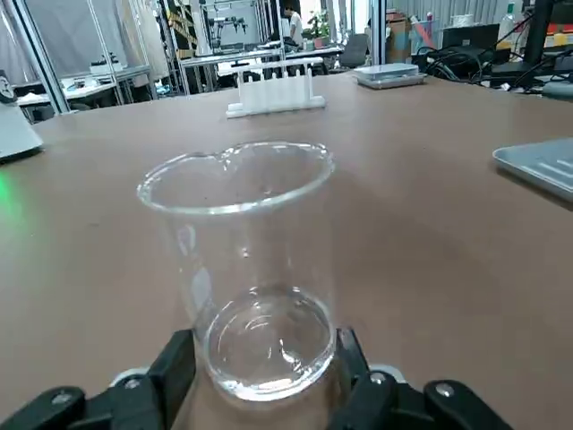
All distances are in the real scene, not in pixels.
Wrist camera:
How far do you reckon pixel (60, 240) is from pixel (559, 126)?
601 mm.
Tell me how far into the scene pixel (429, 359) sits, measured from the camera.
163 mm.
What is the distance between pixel (70, 358) and pixel (429, 359), measured point to point?
188 mm.
what is distance of pixel (70, 358) to the camera
188 mm.
